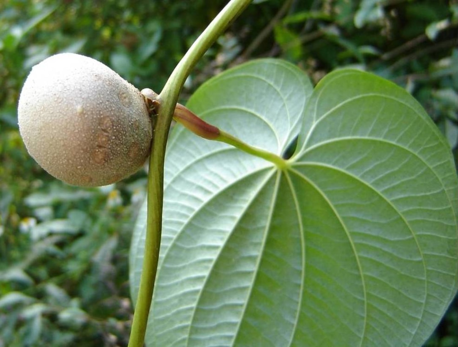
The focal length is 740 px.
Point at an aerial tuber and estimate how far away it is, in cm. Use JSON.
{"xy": [83, 121], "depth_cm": 20.2}
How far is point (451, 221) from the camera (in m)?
0.266
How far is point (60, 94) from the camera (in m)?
0.203
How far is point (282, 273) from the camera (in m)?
0.288
